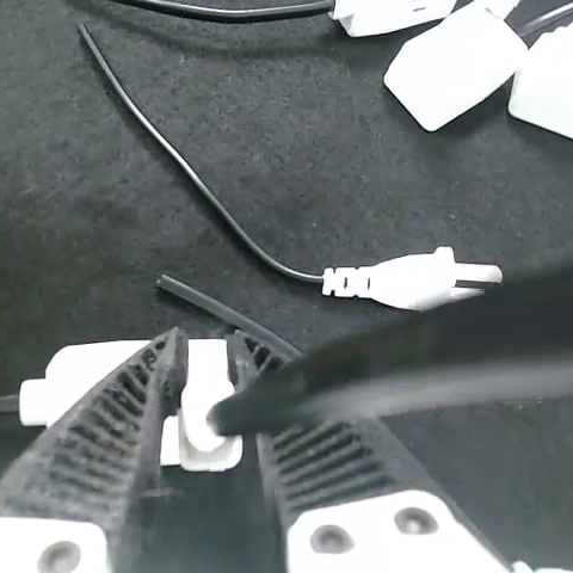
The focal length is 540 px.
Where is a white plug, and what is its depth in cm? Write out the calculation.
Pixel: (455, 65)
Opposite edges: (400, 99), (511, 29)
Size in pixels = √((511 − 400)² + (99 − 29)²) = 131 px
Real size ≈ 5.0 cm
Distance = focal length × real size ÷ size in pixels = 540 × 5.0 ÷ 131 = 20.6 cm
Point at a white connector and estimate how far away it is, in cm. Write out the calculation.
Pixel: (413, 281)
Opposite edges: (335, 296), (497, 266)
Size in pixels = √((497 − 335)² + (296 − 266)²) = 165 px
Real size ≈ 5.0 cm
Distance = focal length × real size ÷ size in pixels = 540 × 5.0 ÷ 165 = 16.4 cm
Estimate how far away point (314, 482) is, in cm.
8.5
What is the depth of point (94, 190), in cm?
17.6
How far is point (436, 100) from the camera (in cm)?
19.8
